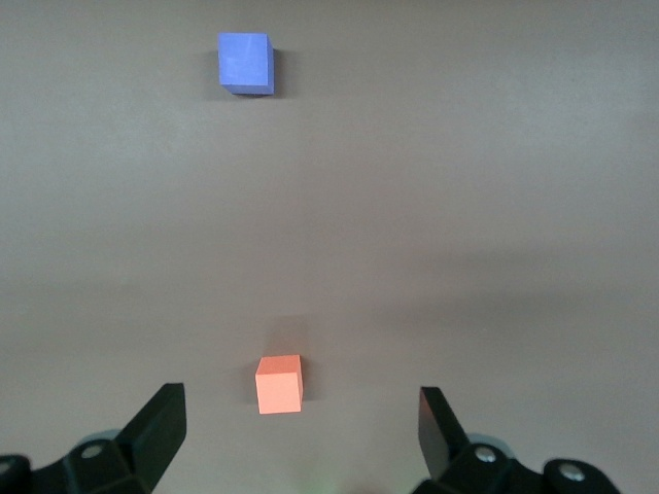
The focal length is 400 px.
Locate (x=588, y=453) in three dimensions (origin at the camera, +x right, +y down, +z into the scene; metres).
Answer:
(0.440, 0.351, 0.677)

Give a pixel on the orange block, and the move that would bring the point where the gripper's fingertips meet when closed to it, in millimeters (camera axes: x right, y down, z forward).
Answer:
(280,384), offset (-64, 138, 414)

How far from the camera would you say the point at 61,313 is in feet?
1.983

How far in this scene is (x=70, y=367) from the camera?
0.623 metres

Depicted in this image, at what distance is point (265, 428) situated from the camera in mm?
653

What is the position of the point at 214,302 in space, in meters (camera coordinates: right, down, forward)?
(-0.179, 0.082, 0.608)

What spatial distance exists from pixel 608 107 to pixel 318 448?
2.251 ft

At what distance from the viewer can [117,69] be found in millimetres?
538

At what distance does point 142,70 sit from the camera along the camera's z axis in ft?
1.770

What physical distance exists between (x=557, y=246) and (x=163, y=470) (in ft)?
2.044

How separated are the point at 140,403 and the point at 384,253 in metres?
0.460

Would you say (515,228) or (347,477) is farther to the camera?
(347,477)

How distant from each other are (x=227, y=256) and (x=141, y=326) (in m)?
0.177

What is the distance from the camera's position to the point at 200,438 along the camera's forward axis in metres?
0.654

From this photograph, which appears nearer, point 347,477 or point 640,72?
point 640,72

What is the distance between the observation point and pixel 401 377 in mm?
640

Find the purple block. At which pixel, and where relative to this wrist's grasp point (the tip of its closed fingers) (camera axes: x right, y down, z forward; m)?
[245,63], offset (-0.095, -0.287, 0.321)

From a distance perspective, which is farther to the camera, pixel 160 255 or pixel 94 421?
pixel 94 421

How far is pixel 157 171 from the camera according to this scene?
1.859 ft
